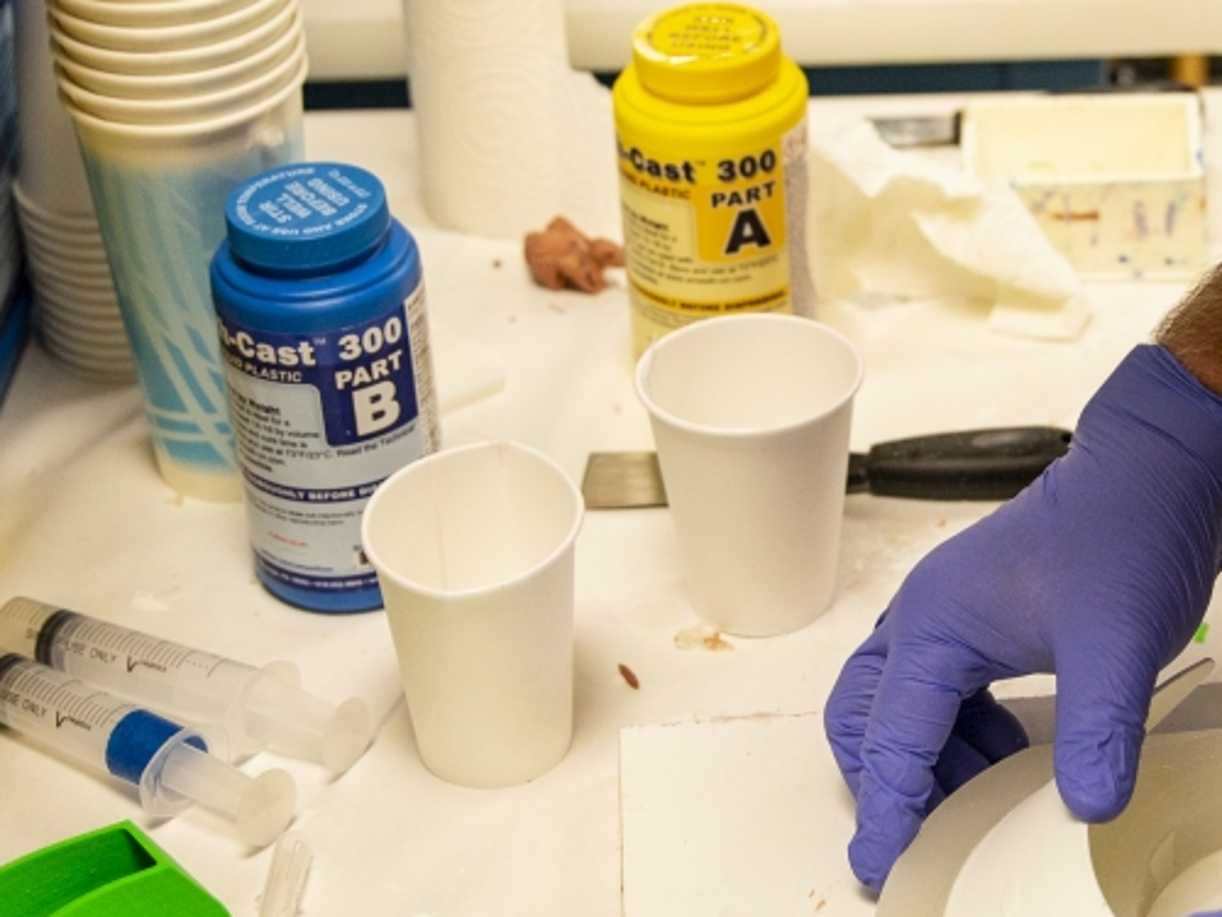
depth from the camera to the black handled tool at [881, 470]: 128 cm
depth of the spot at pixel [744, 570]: 120 cm
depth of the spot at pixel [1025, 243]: 136 cm
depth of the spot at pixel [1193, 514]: 113 cm
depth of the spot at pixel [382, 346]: 118 cm
